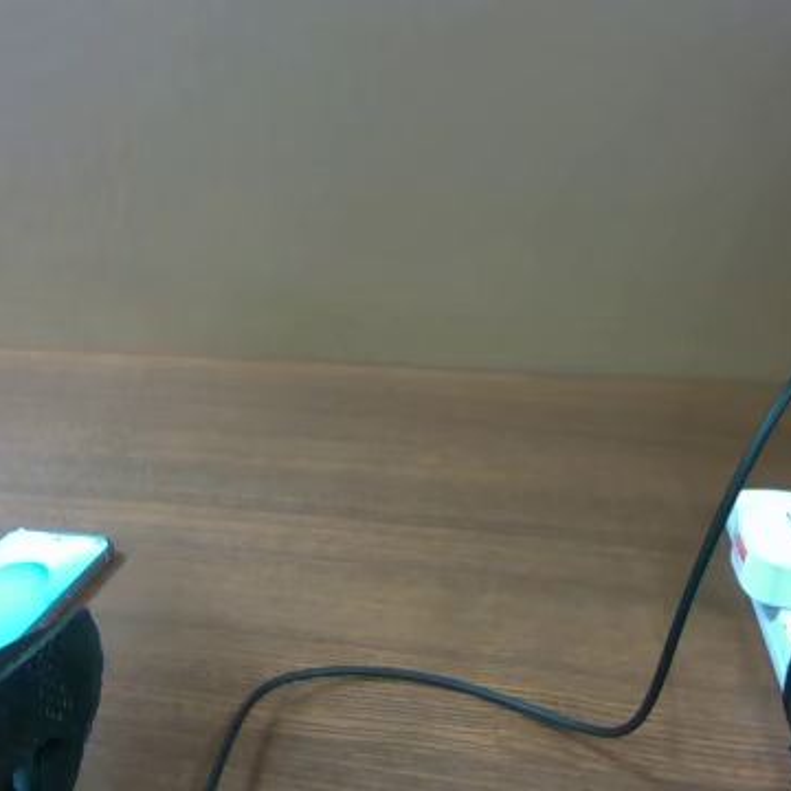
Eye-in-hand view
**Question:** Is the phone at (20, 581) leftward or rightward of the gripper? Reply in plain English.
**Answer:** Left, as far as I can tell.

**Question:** How far forward must the end effector still travel before its fingertips draw even with the phone at (20, 581) (meters)? Reply in plain English.
**Answer:** Something like 0.226 metres.

